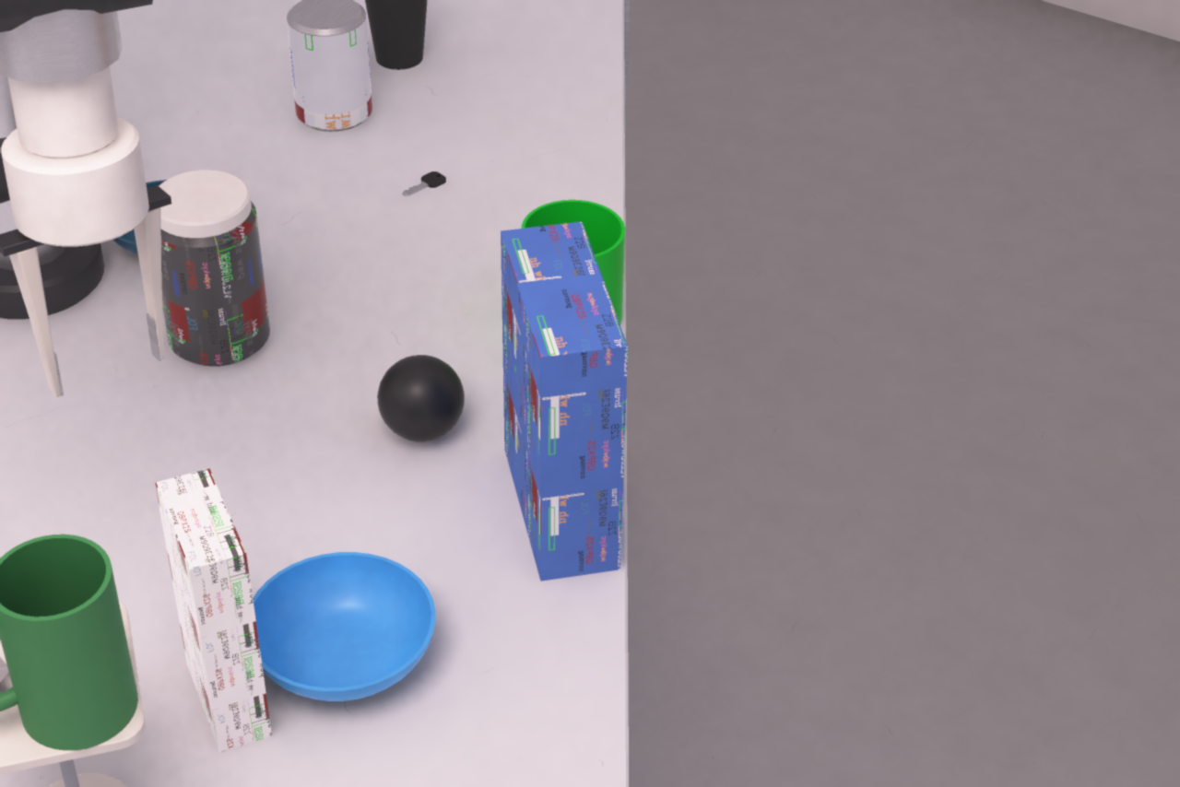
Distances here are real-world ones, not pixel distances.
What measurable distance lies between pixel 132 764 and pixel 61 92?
447mm

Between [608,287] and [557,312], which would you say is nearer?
[557,312]

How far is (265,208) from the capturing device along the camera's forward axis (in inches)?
68.50

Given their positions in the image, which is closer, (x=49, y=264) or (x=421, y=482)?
(x=421, y=482)

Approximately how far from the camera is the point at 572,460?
131.3cm

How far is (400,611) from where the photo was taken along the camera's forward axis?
1.339 m

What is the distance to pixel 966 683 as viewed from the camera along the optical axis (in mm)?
2363

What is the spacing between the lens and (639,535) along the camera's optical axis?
2555 mm

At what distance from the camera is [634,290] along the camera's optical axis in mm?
2973

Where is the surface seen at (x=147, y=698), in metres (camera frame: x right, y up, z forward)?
(-0.297, -0.205, 1.292)

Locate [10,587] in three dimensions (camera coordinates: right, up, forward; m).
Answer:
(-0.321, -0.107, 1.064)

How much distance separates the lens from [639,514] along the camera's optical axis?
258.6cm

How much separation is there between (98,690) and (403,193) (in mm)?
782

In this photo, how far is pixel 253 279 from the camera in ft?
5.021

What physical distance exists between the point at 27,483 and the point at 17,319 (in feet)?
0.683

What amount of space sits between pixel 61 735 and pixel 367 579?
1.033 feet

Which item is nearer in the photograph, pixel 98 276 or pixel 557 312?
pixel 557 312
